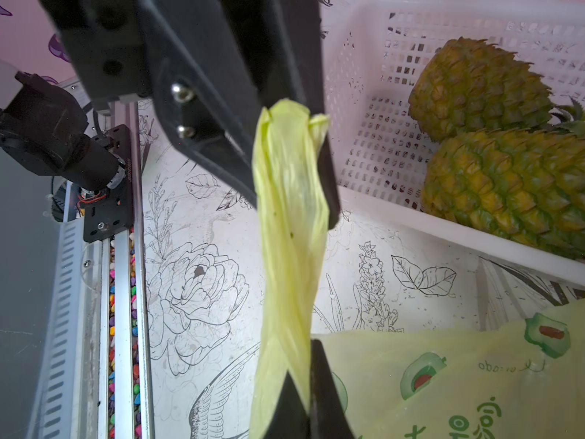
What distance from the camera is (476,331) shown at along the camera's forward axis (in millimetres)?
229

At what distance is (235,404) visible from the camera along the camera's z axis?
25.7 cm

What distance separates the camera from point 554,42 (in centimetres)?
24.1

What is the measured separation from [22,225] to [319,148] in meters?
0.56

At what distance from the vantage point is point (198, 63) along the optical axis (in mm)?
71

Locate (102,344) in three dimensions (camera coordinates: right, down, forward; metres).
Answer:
(-0.228, 0.140, 0.316)

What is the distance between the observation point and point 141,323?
31.5 cm

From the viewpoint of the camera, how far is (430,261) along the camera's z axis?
26.4 cm

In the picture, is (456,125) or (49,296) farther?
(49,296)

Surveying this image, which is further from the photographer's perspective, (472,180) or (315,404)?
(472,180)

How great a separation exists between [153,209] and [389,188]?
338 mm

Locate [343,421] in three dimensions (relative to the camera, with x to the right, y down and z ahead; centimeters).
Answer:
(1.3, 4.6, 6.1)

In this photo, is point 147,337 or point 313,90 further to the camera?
point 147,337

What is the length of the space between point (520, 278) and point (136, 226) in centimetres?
48.0

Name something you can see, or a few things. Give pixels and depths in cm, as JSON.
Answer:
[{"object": "pineapple", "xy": [531, 191], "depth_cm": 16.4}, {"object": "white basket", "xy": [380, 132], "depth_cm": 33.7}]

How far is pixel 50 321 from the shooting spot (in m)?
0.34

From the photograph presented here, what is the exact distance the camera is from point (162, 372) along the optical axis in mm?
286

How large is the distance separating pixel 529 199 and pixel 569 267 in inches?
1.80
